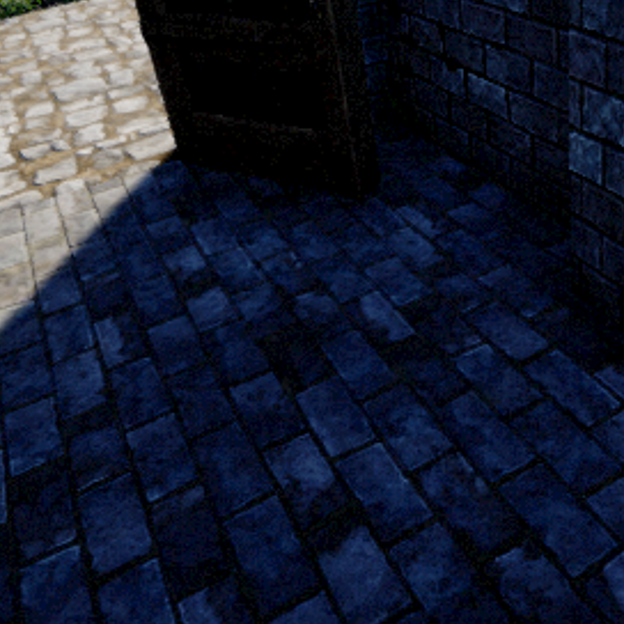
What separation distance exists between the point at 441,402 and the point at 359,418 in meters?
0.29

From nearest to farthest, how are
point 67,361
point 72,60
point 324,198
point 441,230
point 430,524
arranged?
1. point 430,524
2. point 67,361
3. point 441,230
4. point 324,198
5. point 72,60

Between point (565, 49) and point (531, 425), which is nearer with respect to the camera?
point (531, 425)

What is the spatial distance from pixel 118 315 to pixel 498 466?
185 cm

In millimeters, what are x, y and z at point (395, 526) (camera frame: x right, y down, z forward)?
(268, 611, 2294)

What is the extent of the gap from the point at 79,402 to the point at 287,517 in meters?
1.05

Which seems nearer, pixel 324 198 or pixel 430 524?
pixel 430 524

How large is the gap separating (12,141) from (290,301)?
10.6 feet

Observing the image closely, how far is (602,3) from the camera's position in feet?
6.87

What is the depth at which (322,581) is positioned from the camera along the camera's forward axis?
2.22 metres

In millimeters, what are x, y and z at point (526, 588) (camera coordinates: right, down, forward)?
(590, 722, 2053)

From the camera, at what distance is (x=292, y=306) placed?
3252 mm

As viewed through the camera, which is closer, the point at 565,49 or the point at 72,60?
the point at 565,49

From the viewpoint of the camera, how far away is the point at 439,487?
2.36 meters

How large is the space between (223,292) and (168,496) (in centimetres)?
109

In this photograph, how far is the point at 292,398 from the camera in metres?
2.81

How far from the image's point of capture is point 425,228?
11.6 feet

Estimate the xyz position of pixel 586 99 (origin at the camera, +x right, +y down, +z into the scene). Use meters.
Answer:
(0.96, -0.74, 2.36)

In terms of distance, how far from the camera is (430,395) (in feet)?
8.76

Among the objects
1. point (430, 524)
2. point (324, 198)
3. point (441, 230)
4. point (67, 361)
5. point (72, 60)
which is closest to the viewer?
point (430, 524)

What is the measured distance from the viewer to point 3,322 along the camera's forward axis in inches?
141

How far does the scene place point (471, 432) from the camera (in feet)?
8.20

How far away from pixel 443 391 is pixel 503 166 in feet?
4.85
